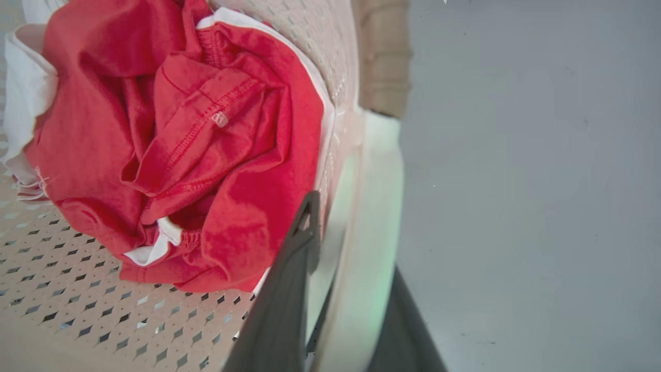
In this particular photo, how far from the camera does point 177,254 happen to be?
18.6cm

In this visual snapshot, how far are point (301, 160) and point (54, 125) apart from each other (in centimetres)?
17.2

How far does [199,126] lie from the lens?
0.516 feet

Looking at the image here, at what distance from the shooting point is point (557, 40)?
388 mm

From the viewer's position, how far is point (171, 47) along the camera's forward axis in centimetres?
16.6

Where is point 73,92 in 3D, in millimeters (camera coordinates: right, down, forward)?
(-169, -61, 161)

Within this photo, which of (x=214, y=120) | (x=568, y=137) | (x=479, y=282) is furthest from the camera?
(x=568, y=137)

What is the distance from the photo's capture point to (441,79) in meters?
0.414

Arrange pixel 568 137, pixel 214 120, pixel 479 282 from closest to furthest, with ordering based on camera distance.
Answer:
pixel 214 120 < pixel 479 282 < pixel 568 137

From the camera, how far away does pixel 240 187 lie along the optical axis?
0.549 feet

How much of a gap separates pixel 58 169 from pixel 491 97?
53.8 centimetres

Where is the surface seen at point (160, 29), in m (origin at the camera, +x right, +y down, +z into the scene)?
(-0.109, -0.101, 0.162)

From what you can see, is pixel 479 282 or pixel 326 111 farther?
pixel 479 282

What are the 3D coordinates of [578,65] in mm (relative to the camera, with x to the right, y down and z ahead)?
(404, -192, 391)

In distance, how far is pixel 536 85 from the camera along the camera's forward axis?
404 millimetres

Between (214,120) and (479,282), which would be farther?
(479,282)

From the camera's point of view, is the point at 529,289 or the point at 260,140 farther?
the point at 529,289

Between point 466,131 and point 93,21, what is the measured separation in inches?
18.33

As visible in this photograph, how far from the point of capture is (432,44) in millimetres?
404

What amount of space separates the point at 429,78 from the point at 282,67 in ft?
1.090

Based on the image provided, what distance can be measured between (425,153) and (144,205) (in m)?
0.393

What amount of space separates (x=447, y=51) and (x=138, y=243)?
475mm

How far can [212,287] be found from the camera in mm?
191
